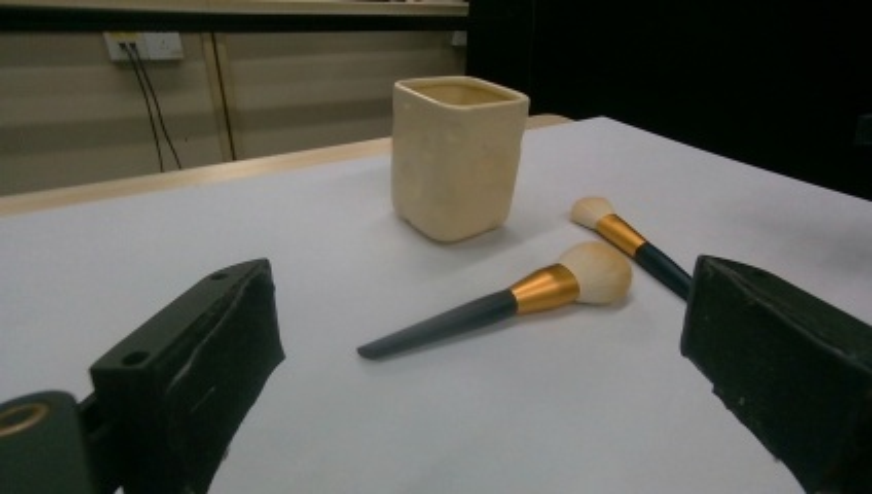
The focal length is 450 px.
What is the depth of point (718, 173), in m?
0.529
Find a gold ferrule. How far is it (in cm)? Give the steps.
Pixel: (546, 291)
Edges: (540, 271), (550, 306)
Span in pixels = √((550 - 540)² + (306 - 271)²) = 36 px
True span ≈ 2.3 cm
Depth = focal length · true span / span in pixels = 450 · 2.3 / 36 = 28.8 cm
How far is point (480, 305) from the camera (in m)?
0.268
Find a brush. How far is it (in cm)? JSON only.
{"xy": [589, 276], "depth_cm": 28.7}
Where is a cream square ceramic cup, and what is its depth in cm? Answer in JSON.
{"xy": [459, 114], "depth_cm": 28.9}
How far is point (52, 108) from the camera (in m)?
1.105
